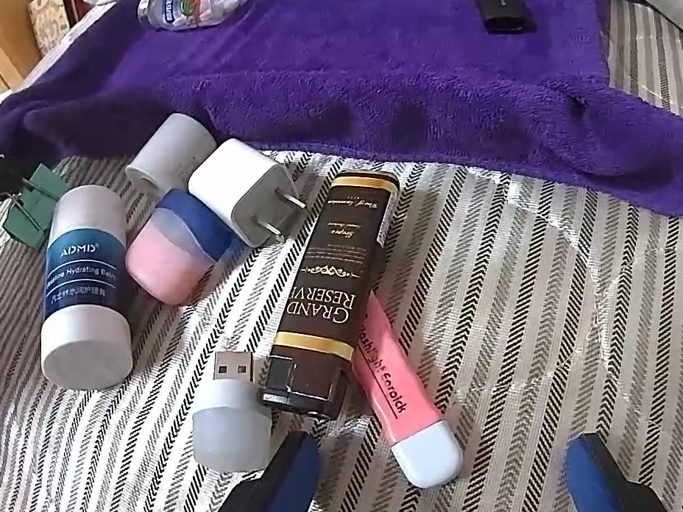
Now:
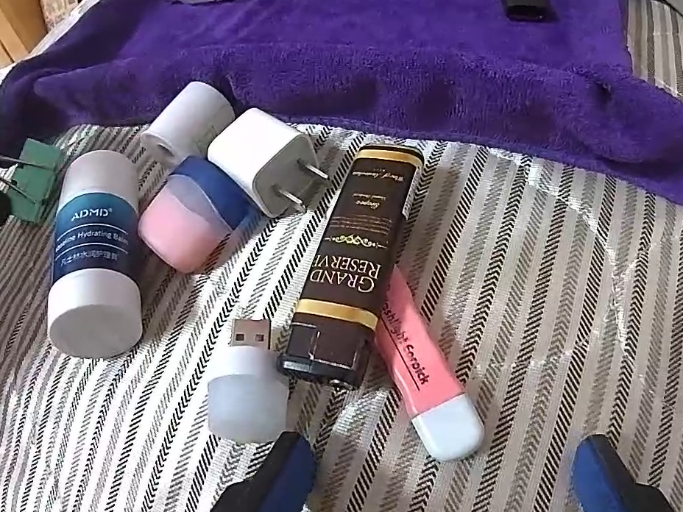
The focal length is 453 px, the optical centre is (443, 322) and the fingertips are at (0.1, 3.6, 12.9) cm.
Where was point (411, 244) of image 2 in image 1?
[389, 270]
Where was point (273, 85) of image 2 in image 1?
[250, 114]
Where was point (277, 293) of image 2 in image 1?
[259, 323]
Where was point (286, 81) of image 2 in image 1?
[262, 110]
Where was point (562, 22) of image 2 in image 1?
[541, 32]
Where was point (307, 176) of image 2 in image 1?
[286, 205]
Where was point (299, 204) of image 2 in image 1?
[278, 234]
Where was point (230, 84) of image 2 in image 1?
[209, 114]
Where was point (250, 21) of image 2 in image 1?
[231, 47]
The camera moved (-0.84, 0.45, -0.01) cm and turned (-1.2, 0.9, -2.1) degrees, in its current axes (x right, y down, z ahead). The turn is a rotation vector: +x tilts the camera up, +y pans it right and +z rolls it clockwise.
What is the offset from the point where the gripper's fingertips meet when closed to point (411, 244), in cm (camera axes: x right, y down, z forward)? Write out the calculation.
Same point in image 1: (389, 270)
Lens distortion: small
Without the rotation = (389, 270) rotated by (1.2, -0.9, 2.1) degrees = (384, 258)
Disparity in x = 384 - 411 = -27 px
Pixels from centre = 384 - 443 = -59 px
Depth = (focal length * move right - pixels from centre * move ahead) / disparity = (453 * (-0.84) - (-59) * (-0.01)) / (-27) = (-380.52 - 0.59) / (-27) = -381.11 / (-27) = 14.1 cm
Right of the camera = (x - centre x) * depth / focal length = (411 - 443) * 14.1 / 453 = -1.0 cm
Down from the camera = (y - centre y) * depth / focal length = (244 - 322) * 14.1 / 453 = -2.4 cm
Offset = (right, down, depth) - fingertips = (-1.0, -2.4, 14.1) - (0.1, 3.6, 12.9) = (-1.1, -6.0, 1.2) cm
Between the fingers? no
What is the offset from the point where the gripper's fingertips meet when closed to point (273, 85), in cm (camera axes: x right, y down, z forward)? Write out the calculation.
Same point in image 1: (250, 114)
Lens distortion: large, but it has little effect on this depth
Without the rotation = (250, 114) rotated by (1.2, -0.9, 2.1) degrees = (248, 94)
Disparity in x = 248 - 273 = -25 px
Pixels from centre = 248 - 443 = -195 px
Depth = (focal length * move right - pixels from centre * move ahead) / disparity = (453 * (-0.84) - (-195) * (-0.01)) / (-25) = (-380.52 - 1.95) / (-25) = -382.47 / (-25) = 15.3 cm
Right of the camera ~ -6.8 cm
Down from the camera ~ -9.4 cm
Offset = (right, down, depth) - fingertips = (-6.8, -9.4, 15.3) - (0.1, 3.6, 12.9) = (-6.9, -13.0, 2.4) cm
Between the fingers? no
